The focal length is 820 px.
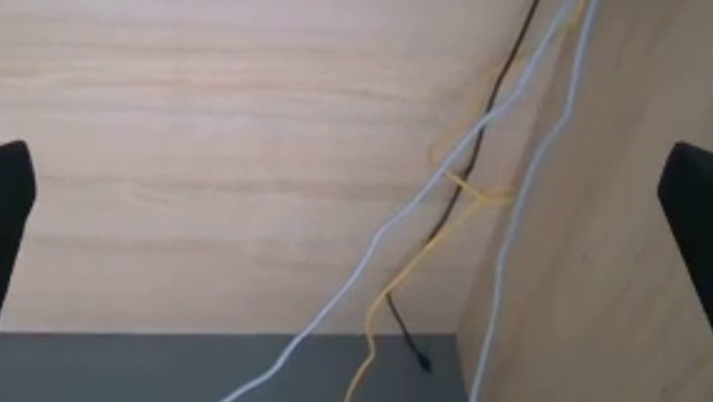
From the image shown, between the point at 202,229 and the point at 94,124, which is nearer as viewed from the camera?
the point at 94,124

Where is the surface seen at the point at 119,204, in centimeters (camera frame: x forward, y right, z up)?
(97.8, -28.7, -0.7)

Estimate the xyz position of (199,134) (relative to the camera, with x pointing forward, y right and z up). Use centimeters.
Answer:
(91.4, -17.7, 7.1)

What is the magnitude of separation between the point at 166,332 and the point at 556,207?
1.891 feet

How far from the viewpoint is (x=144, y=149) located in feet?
3.02

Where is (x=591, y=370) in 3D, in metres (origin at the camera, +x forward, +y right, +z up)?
(0.814, 0.219, -0.163)

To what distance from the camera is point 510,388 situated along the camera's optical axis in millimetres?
1004

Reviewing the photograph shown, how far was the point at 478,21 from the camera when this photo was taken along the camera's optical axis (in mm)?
847

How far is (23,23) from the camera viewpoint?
78.8 cm

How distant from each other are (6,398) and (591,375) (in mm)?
726

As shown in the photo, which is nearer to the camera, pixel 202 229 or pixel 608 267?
pixel 608 267

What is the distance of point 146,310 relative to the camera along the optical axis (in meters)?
1.12

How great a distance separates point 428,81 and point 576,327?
29.2cm

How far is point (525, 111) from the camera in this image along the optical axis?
910 mm

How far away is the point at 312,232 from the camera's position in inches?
41.21

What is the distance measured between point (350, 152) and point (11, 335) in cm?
55.9

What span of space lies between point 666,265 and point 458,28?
31.0 centimetres

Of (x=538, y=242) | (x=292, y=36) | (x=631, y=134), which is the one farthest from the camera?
(x=538, y=242)

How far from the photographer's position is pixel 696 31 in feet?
2.14

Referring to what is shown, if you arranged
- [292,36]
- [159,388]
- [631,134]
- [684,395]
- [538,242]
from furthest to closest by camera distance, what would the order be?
[159,388], [538,242], [292,36], [631,134], [684,395]

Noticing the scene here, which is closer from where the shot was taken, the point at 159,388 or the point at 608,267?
the point at 608,267

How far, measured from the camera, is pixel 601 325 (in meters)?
0.80

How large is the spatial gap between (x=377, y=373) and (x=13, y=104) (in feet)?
1.97
